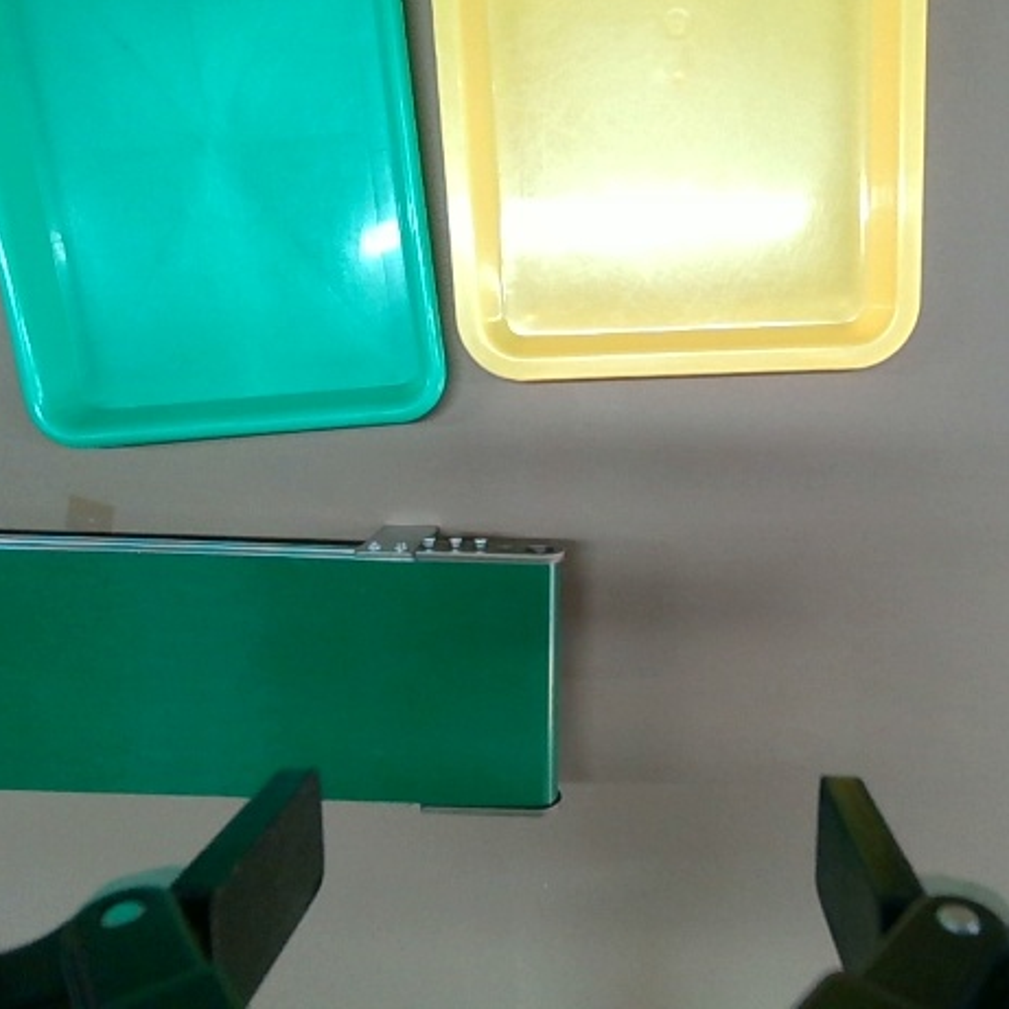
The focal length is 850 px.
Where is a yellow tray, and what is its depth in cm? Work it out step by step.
Position in the image: (686, 167)
Endpoints: (445, 169), (922, 169)
Span in pixels = 922 - 445 = 477 px
Real span ≈ 26.6 cm
Distance from the camera = focal length · real span / span in pixels = 850 · 26.6 / 477 = 47.4 cm
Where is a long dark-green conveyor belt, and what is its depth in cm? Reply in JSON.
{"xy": [237, 673], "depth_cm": 48.0}
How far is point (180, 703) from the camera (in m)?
0.484
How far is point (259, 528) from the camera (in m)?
0.537
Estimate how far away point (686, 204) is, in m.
0.497
